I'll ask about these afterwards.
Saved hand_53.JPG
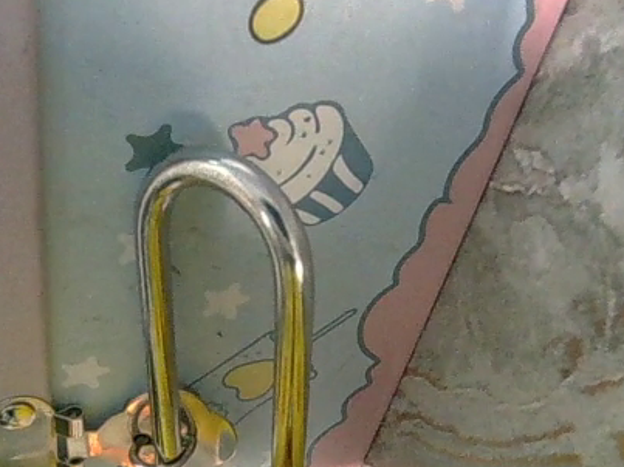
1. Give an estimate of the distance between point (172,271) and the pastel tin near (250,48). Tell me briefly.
Straight-line distance, point (172,271) to the pastel tin near (250,48): 31 mm.
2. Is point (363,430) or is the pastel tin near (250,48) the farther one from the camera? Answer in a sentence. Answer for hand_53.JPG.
Of point (363,430) and the pastel tin near (250,48), the one with the larger depth is point (363,430).
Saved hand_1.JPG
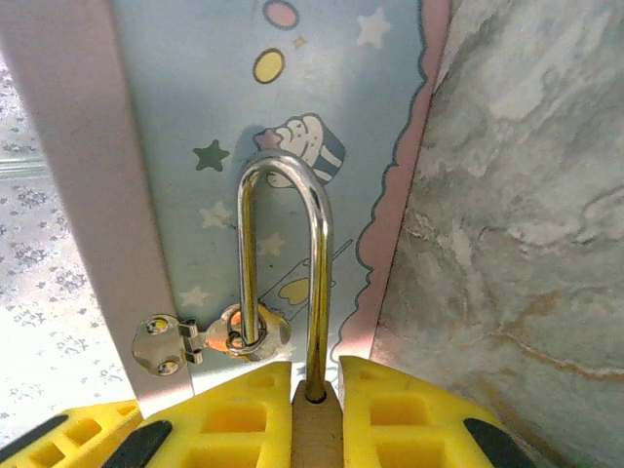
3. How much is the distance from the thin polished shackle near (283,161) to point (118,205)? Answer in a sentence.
Measured in 3D, the distance from the thin polished shackle near (283,161) to point (118,205) is 31 mm.
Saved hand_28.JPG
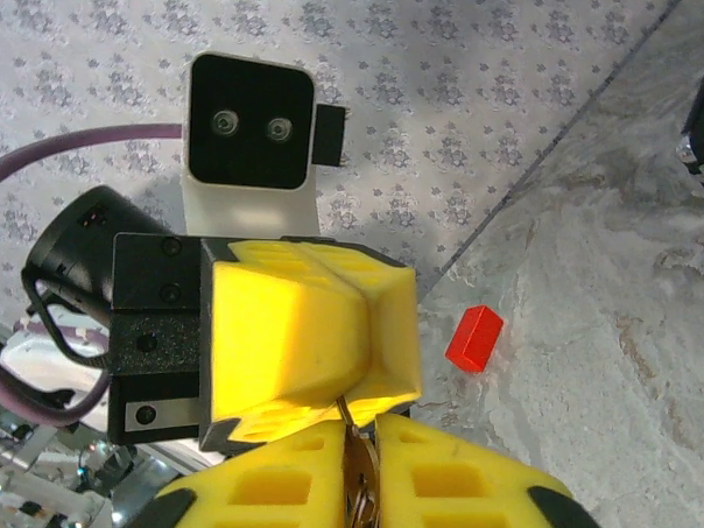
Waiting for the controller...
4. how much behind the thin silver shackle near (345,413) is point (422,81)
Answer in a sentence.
The front-to-back separation from the thin silver shackle near (345,413) back to point (422,81) is 532 mm.
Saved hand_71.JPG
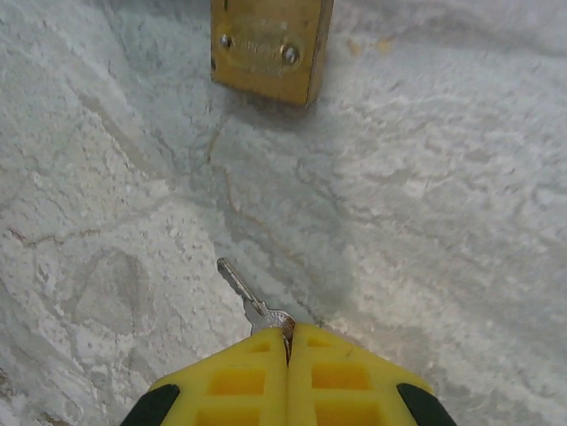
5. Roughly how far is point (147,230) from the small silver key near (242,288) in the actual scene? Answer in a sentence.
As the crow flies, point (147,230) to the small silver key near (242,288) is 39 mm.
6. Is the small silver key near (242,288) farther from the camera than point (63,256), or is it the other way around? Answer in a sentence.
Of the small silver key near (242,288) and point (63,256), the more distant from the viewpoint is point (63,256).
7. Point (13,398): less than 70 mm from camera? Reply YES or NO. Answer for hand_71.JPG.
NO
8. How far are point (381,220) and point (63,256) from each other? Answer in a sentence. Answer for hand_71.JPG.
A straight line from point (381,220) to point (63,256) would be 113 mm long.
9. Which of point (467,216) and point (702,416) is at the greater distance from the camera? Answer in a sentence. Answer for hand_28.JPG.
In terms of distance to the camera, between point (467,216) and point (702,416) the larger belongs to point (467,216).
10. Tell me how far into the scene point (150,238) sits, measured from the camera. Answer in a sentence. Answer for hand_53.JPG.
Point (150,238) sits 75 mm from the camera.
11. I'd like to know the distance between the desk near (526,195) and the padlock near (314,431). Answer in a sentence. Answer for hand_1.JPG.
A straight line from the desk near (526,195) to the padlock near (314,431) would be 58 mm long.
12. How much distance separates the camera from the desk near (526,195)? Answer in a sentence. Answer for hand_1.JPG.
The desk near (526,195) appears at a camera distance of 61 mm.
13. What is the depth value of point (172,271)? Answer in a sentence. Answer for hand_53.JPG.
Point (172,271) appears at a camera distance of 82 mm.
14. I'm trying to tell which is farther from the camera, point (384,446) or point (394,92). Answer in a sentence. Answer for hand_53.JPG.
Measured from the camera, the farther of point (384,446) and point (394,92) is point (384,446).
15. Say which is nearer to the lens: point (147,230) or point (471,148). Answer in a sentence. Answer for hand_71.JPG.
Of the two, point (147,230) and point (471,148), the one nearest the camera is point (471,148).
